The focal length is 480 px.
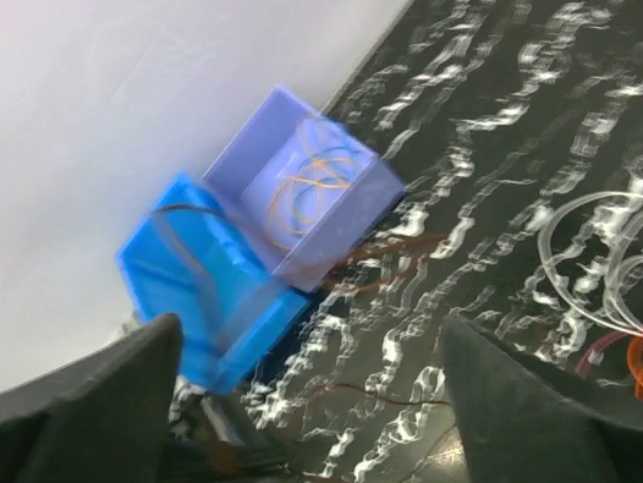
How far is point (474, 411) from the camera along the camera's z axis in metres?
0.117

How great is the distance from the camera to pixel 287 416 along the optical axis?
1.715 ft

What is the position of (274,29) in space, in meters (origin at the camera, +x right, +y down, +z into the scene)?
(-0.063, -0.282, 0.649)

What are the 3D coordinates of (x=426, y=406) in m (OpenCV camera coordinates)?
(0.097, 0.153, 0.438)

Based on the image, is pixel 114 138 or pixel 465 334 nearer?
pixel 465 334

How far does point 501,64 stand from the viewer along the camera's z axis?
0.535 metres

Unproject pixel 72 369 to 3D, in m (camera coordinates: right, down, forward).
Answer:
(-0.052, 0.027, 0.097)

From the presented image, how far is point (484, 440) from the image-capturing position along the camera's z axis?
11.0cm

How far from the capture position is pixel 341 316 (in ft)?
1.745

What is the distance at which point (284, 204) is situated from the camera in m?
0.648

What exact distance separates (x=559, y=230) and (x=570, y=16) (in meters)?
0.241

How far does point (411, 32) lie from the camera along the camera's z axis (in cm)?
63.8

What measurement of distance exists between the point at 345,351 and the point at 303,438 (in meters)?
0.102

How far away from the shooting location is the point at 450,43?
23.23 inches

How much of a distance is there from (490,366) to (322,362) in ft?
1.416

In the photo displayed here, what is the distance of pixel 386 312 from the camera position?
50.0 cm

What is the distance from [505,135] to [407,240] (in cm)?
14.7

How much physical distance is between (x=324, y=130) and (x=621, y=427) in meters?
0.619

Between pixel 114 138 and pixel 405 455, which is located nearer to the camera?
pixel 405 455

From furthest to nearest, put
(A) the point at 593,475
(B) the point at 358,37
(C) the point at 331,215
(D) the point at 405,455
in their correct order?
(B) the point at 358,37 > (C) the point at 331,215 > (D) the point at 405,455 > (A) the point at 593,475

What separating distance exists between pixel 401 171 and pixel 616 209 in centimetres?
22.5

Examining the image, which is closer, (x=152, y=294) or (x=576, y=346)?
(x=576, y=346)

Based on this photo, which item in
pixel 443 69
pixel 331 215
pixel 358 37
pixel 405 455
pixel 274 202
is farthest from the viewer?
pixel 358 37
